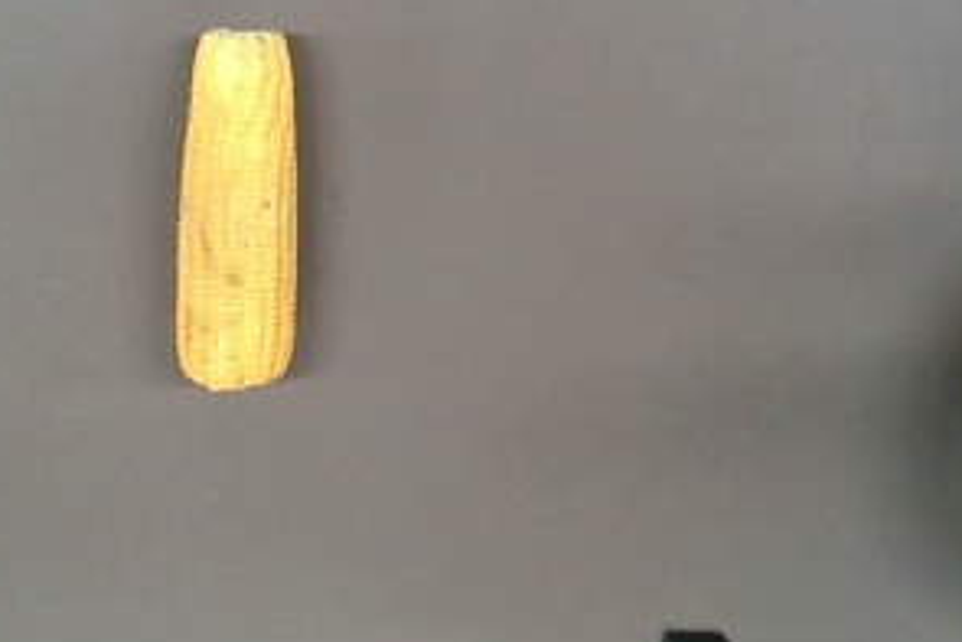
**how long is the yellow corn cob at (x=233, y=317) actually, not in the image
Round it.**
roughly 6 in

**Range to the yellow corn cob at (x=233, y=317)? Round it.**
roughly 21 in

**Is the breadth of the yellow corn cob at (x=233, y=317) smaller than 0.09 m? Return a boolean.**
true

